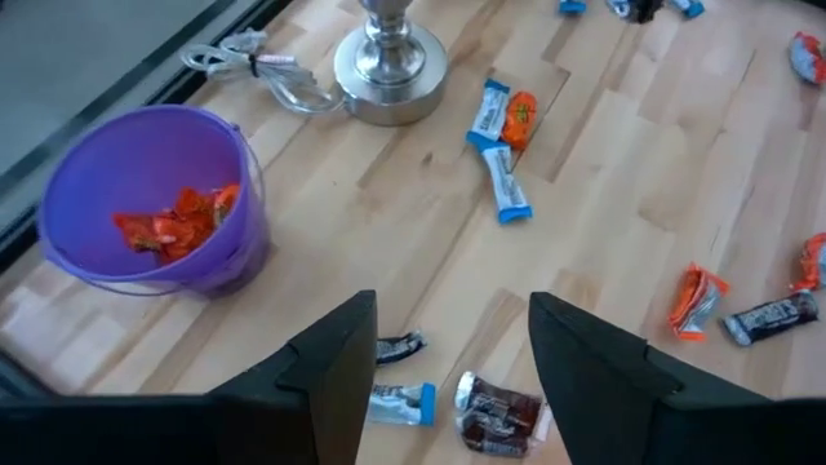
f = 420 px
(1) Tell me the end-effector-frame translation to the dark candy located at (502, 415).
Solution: Shift 2.3 in right, 7.7 in down and 6.8 in forward.
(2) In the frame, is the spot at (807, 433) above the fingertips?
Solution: No.
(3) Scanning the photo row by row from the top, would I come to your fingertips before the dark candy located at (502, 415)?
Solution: Yes.
